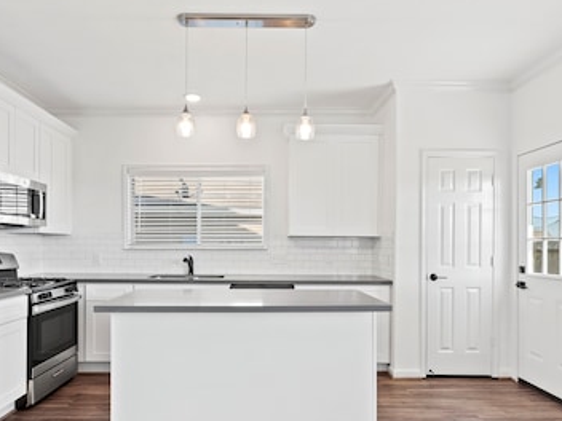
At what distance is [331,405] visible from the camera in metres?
2.93

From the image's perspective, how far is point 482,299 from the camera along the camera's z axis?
4.83 meters

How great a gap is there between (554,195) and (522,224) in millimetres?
533

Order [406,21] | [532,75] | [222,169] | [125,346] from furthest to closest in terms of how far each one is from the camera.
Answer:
[222,169]
[532,75]
[406,21]
[125,346]

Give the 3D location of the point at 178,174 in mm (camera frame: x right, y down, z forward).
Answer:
(-1123, -381, 5756)

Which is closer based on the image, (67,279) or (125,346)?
(125,346)

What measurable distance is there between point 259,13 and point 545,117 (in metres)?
2.48

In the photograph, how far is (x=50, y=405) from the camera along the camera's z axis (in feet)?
12.7

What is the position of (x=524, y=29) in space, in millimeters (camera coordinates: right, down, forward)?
(1643, -1218, 3745)

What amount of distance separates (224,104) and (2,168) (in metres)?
2.25

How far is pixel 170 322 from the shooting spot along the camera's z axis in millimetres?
2898

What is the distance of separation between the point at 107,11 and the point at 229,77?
141 cm

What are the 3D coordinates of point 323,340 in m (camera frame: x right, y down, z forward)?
(0.23, 0.73, 2.95)

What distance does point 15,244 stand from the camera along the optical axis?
4.85m

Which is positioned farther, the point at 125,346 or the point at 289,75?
the point at 289,75

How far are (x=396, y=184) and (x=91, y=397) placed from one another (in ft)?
10.4

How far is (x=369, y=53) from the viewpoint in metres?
4.15

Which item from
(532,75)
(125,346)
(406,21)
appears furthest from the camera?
(532,75)

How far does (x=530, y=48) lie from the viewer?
4098 millimetres

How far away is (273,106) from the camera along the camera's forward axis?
555cm

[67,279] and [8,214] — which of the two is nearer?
[8,214]

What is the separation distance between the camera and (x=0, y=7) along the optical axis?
3.28 m

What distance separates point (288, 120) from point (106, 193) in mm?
2105
